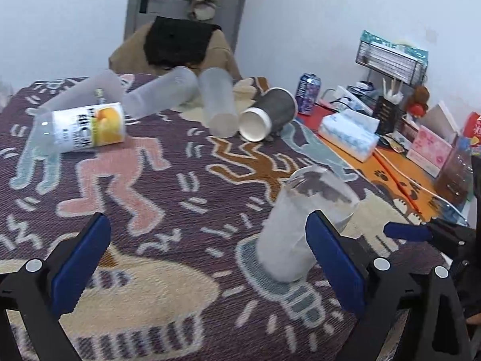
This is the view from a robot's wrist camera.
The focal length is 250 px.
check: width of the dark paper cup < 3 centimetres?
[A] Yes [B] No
B
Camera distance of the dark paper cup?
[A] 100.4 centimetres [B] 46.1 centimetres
B
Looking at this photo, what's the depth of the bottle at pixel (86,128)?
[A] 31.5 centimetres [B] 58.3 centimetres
A
